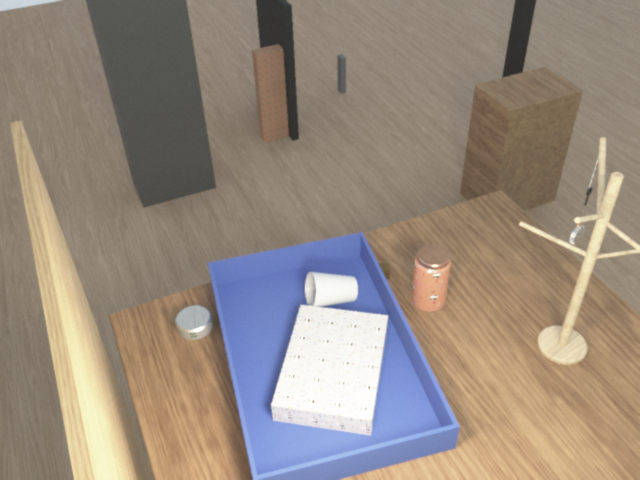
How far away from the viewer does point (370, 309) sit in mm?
1597

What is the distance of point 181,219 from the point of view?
10.139 ft

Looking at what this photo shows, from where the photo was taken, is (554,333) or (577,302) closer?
(577,302)

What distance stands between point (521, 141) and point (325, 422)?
6.008 feet

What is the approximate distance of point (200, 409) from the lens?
4.596 feet

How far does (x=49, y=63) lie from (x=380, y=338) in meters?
3.745

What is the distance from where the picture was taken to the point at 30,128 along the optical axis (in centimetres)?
374.5

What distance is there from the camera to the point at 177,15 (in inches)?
105.42

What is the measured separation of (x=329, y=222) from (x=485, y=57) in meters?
1.931

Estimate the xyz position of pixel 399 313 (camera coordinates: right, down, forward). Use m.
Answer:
(0.178, 0.165, 1.488)

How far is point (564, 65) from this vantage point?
4154 millimetres

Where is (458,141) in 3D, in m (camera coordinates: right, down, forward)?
(0.738, -0.525, 3.530)

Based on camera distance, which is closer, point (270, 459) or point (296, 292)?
point (270, 459)

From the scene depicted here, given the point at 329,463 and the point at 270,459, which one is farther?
the point at 270,459

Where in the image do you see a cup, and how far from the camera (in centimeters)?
[329,289], 152.7 centimeters

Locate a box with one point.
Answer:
(332, 370)

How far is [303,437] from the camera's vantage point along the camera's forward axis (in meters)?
1.337

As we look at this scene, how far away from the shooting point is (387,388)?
1.422 m

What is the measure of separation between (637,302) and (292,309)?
1669 mm
